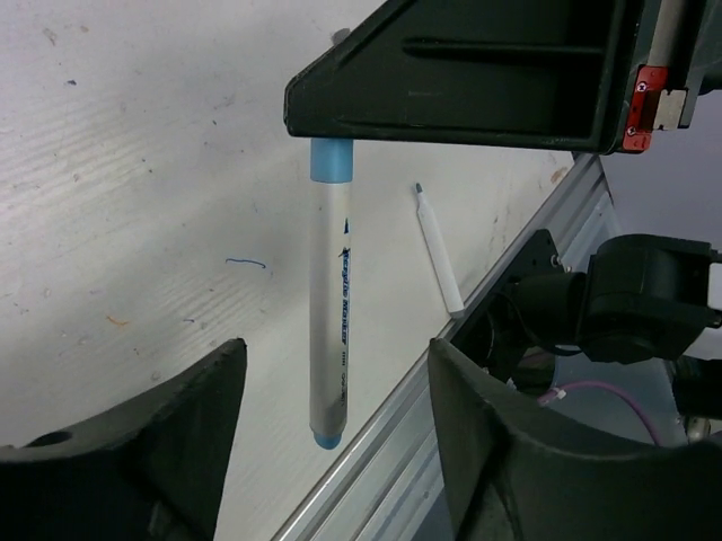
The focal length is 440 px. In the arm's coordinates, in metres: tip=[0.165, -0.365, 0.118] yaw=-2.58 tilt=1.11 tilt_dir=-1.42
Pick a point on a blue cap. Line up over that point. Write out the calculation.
Blue cap: at (331, 158)
Spot straight below the gripper: (343, 346)
Error right in the image ≈ -0.021 m
Error up in the image ≈ 0.055 m
Image right, in the arm's axes = (cos(yaw), sin(yaw)) = (cos(-2.58), sin(-2.58)) = (-0.846, -0.533)
Image up, in the arm's axes = (-sin(yaw), cos(yaw)) = (0.533, -0.846)
Move = error right × image right + error up × image up = -0.021 × (-0.846, -0.533) + 0.055 × (0.533, -0.846) = (0.047, -0.035) m
New position = tip + move = (0.165, -0.365) + (0.047, -0.035) = (0.212, -0.400) m
Length of the move = √(0.047² + (-0.035)²) = 0.059 m
Lined up before moving (within 0.02 m)? 0.059 ≥ 0.02, so no
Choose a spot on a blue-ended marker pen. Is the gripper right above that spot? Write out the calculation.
Blue-ended marker pen: at (328, 304)
Spot straight below the gripper: (343, 346)
Error right in the image ≈ -0.012 m
Error up in the image ≈ 0.013 m
Image right, in the arm's axes = (cos(yaw), sin(yaw)) = (cos(-2.58), sin(-2.58)) = (-0.846, -0.533)
Image up, in the arm's axes = (-sin(yaw), cos(yaw)) = (0.533, -0.846)
Move = error right × image right + error up × image up = -0.012 × (-0.846, -0.533) + 0.013 × (0.533, -0.846) = (0.017, -0.005) m
New position = tip + move = (0.165, -0.365) + (0.017, -0.005) = (0.182, -0.370) m
Length of the move = √(0.017² + (-0.005)²) = 0.018 m
Lined up (within 0.02 m)? 0.018 < 0.02, so yes
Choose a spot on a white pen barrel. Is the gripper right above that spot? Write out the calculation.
White pen barrel: at (438, 250)
Spot straight below the gripper: (343, 346)
Error right in the image ≈ 0.172 m
Error up in the image ≈ 0.068 m
Image right, in the arm's axes = (cos(yaw), sin(yaw)) = (cos(-2.58), sin(-2.58)) = (-0.846, -0.533)
Image up, in the arm's axes = (-sin(yaw), cos(yaw)) = (0.533, -0.846)
Move = error right × image right + error up × image up = 0.172 × (-0.846, -0.533) + 0.068 × (0.533, -0.846) = (-0.109, -0.149) m
New position = tip + move = (0.165, -0.365) + (-0.109, -0.149) = (0.056, -0.514) m
Length of the move = √((-0.109)² + (-0.149)²) = 0.185 m
Lined up (within 0.02 m)? 0.185 ≥ 0.02, so no
